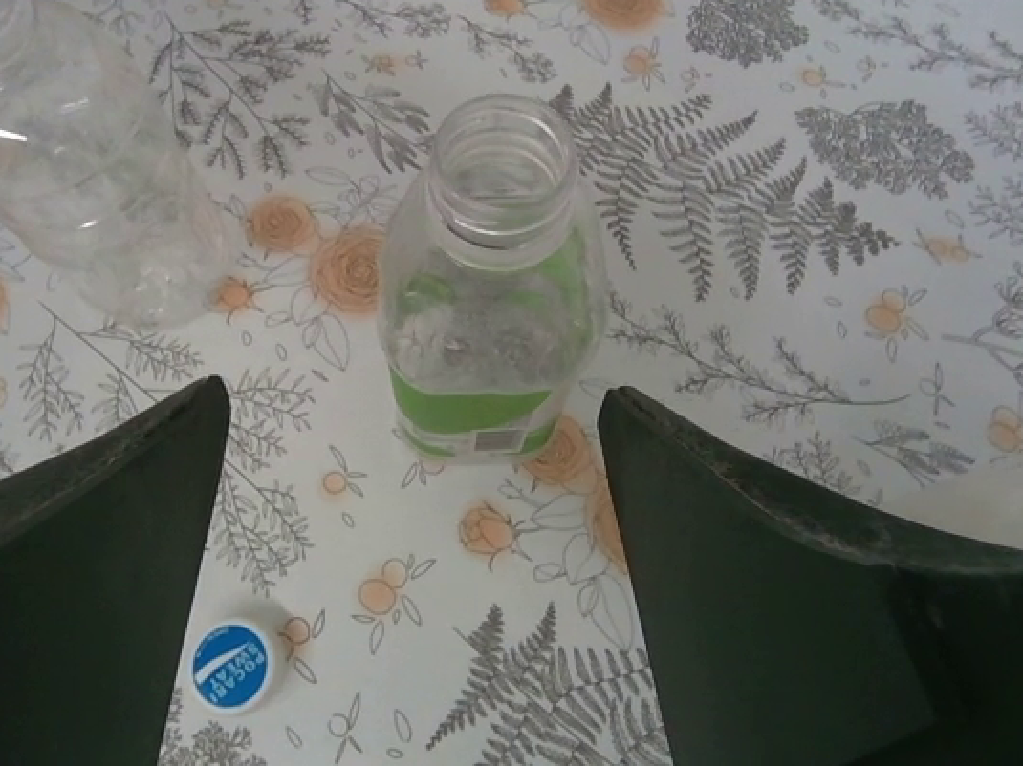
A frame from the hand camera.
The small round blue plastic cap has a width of 2.7 cm.
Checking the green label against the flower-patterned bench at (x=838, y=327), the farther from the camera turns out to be the flower-patterned bench.
